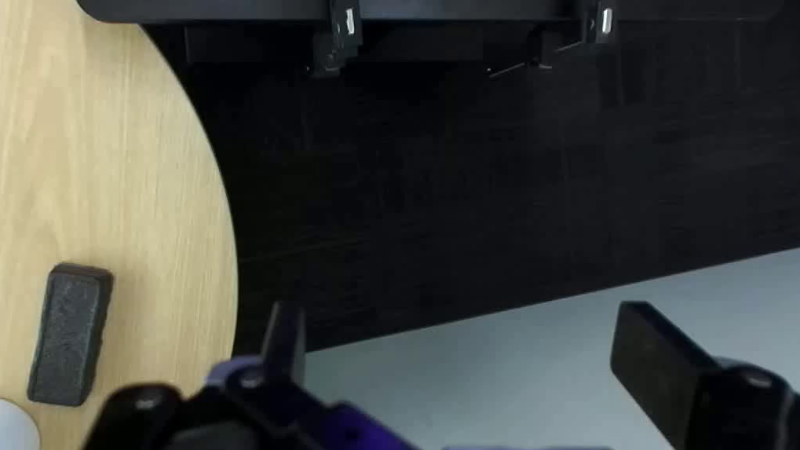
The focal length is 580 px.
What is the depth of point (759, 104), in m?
1.52
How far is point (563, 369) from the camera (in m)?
1.07
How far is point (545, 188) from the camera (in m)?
1.45
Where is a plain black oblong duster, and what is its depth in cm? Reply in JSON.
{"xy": [70, 335], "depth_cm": 51.6}
